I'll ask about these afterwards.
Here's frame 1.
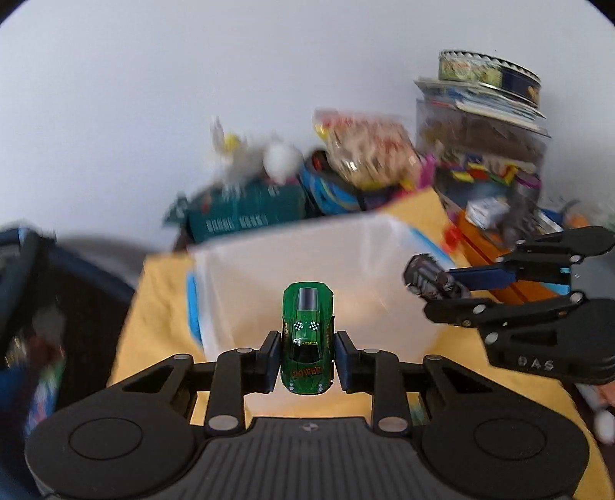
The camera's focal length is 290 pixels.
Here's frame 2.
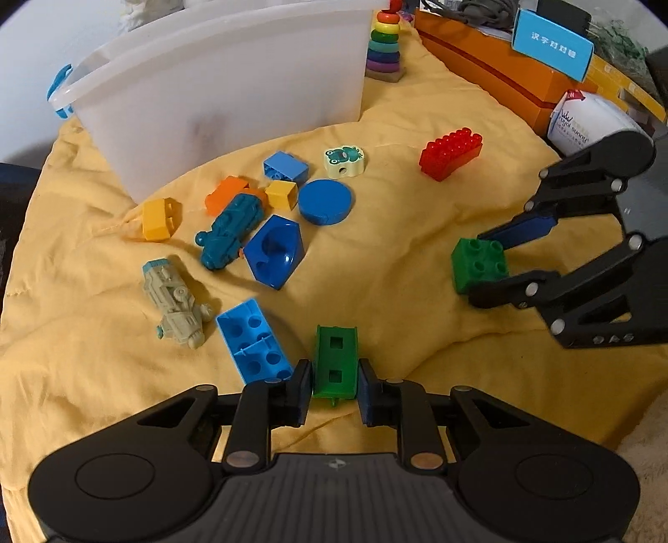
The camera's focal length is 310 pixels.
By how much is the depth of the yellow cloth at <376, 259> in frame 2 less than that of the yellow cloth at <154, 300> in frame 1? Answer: 8.4 inches.
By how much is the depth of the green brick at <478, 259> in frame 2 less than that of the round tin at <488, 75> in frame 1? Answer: 8.3 inches.
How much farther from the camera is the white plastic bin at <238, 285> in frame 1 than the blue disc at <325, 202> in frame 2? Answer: 5.6 inches.
